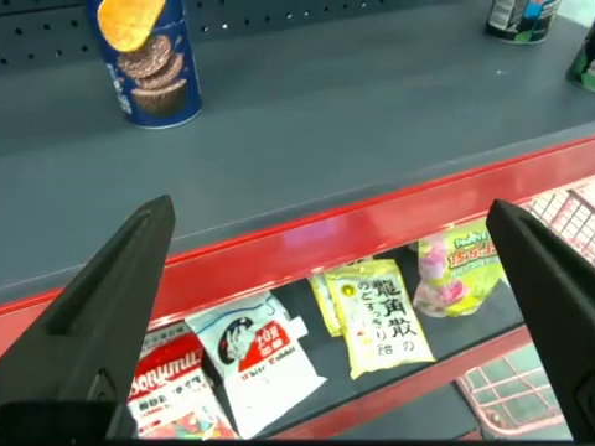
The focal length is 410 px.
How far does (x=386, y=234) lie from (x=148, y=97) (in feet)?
0.679

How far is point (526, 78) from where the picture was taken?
382 mm

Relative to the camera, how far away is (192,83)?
0.330 metres

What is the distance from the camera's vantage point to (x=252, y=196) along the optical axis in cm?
27.2

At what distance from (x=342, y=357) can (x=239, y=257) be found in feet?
1.400

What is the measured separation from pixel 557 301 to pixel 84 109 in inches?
15.16

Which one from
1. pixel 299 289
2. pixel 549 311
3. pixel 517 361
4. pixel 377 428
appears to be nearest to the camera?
pixel 549 311

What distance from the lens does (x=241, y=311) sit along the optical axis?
0.621 metres

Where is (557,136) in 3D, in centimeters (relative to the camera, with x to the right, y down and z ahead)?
(20.2, -6.7, 31.3)

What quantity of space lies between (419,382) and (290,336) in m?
0.213

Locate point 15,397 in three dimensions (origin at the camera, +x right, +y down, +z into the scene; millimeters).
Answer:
(-46, 28, 66)

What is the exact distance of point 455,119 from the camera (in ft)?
1.092

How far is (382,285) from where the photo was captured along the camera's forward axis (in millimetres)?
682

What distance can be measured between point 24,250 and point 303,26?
39.3 cm

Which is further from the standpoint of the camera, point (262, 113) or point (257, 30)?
point (257, 30)

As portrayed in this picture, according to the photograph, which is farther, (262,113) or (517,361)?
(517,361)

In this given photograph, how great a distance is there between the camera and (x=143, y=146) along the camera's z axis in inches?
12.56

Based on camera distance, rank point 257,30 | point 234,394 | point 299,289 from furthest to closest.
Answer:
point 299,289
point 234,394
point 257,30

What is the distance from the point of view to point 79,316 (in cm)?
8.4

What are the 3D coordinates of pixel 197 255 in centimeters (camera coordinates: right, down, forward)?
(-5.9, 2.0, 24.2)

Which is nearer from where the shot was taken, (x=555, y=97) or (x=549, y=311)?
(x=549, y=311)

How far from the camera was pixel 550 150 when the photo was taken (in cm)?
30.5

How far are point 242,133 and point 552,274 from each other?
26.8 cm
